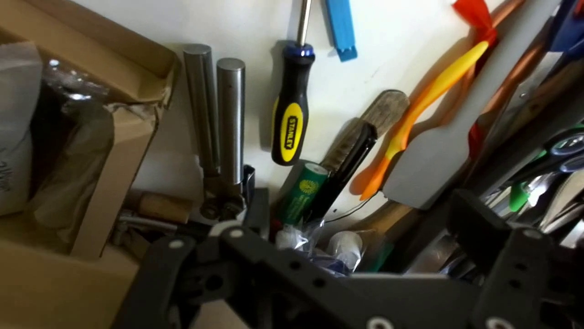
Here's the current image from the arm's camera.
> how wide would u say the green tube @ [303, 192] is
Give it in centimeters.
2.2
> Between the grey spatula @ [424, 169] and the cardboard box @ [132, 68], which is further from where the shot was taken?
grey spatula
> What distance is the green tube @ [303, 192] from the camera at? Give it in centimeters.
29.6
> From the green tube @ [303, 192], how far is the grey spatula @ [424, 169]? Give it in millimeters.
106
